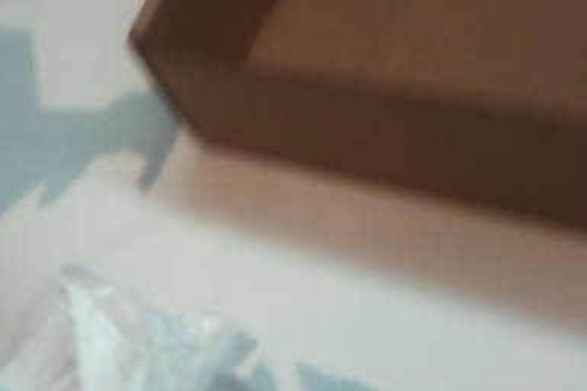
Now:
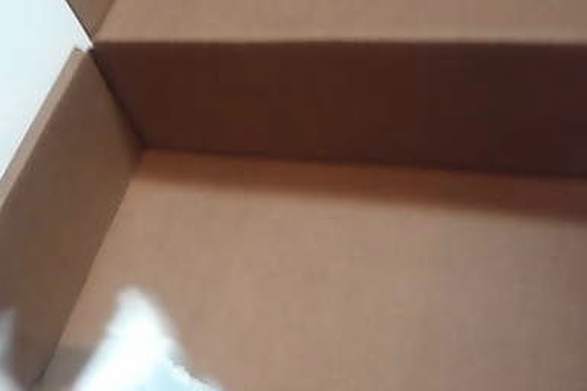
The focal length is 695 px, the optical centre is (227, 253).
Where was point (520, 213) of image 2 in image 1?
out of view
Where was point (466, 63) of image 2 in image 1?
out of view
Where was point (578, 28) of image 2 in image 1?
out of view
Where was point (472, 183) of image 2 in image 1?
out of view
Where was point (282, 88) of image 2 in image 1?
out of view
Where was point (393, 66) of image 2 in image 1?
out of view
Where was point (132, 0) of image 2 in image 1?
out of view
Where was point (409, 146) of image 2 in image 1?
out of view
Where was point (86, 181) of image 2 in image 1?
out of view
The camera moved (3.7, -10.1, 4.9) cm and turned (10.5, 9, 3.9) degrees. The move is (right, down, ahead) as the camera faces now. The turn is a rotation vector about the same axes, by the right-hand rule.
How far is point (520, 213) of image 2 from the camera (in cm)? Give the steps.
Same point in image 1: out of view, so can't triangulate
Estimated depth ≈ 23.9 cm
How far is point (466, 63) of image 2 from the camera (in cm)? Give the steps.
Same point in image 1: out of view, so can't triangulate
Estimated depth ≈ 21.5 cm
